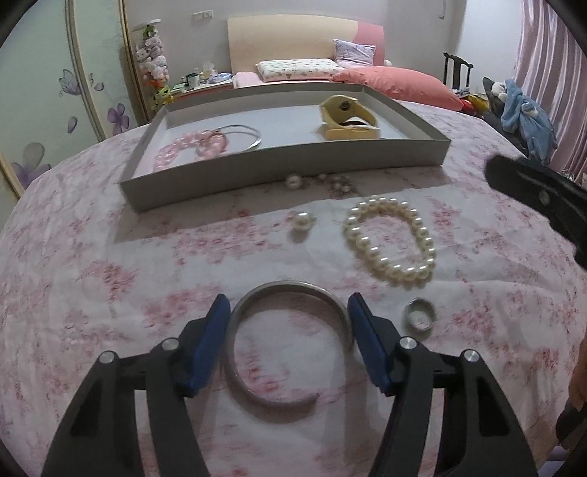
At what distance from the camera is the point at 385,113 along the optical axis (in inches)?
11.35

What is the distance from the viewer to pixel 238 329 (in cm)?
11.4

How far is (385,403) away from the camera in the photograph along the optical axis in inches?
3.44

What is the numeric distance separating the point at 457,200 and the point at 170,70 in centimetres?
223.2

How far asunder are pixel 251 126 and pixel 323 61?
1.877m

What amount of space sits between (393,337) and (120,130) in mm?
1898

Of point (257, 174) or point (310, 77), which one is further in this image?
point (310, 77)

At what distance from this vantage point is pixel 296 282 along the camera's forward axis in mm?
126

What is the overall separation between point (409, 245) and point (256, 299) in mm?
109

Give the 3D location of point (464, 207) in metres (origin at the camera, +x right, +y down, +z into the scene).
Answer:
(0.163, -0.030, 0.177)

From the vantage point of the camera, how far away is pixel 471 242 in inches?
5.95

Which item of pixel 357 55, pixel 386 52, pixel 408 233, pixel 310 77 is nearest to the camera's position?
pixel 408 233

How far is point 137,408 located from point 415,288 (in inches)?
6.99

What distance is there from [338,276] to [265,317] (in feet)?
0.160

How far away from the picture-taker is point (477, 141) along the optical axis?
0.298m

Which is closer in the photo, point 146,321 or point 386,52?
point 146,321

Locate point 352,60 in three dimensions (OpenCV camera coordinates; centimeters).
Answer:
(53.4, -159.4, 158.3)

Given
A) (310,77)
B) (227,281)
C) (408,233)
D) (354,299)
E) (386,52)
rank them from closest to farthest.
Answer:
(354,299), (227,281), (408,233), (310,77), (386,52)

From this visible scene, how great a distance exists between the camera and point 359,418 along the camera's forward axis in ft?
0.275

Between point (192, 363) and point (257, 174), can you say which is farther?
point (257, 174)

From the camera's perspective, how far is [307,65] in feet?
4.675

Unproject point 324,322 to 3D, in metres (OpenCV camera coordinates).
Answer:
(0.017, 0.044, 0.117)

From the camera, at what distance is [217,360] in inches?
4.05
